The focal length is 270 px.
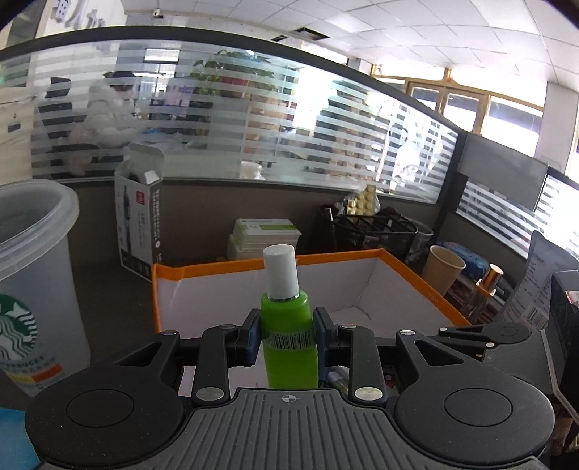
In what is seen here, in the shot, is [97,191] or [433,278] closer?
[97,191]

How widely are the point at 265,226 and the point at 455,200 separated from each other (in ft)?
1.714

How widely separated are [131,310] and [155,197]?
0.476 ft

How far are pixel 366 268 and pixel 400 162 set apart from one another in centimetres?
28.9

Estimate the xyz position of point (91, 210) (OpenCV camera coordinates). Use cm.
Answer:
(-28.7, -5.6, 30.9)

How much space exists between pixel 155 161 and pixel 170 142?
0.191 feet

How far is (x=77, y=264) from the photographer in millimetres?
327

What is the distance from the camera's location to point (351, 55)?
434.4cm

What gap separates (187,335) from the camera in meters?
0.278

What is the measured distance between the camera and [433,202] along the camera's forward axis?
623mm

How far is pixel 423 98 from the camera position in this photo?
3741 millimetres

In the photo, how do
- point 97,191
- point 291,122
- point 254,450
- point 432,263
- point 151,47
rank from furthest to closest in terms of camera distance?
point 432,263
point 291,122
point 97,191
point 151,47
point 254,450

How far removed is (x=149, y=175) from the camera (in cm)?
27.7

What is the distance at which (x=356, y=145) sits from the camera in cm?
44.9

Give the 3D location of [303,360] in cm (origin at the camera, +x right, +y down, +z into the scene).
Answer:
(0.7, 5.5, 12.7)

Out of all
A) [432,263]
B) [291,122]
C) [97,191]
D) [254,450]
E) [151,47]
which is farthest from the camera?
[432,263]

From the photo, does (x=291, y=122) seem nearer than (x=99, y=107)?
No

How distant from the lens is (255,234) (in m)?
0.396

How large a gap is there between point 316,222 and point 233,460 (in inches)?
16.43

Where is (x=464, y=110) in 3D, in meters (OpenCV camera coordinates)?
(2.729, -2.185, 3.162)

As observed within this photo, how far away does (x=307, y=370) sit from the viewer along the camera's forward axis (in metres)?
0.128

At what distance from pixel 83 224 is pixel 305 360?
37.6cm

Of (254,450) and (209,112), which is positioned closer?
(254,450)
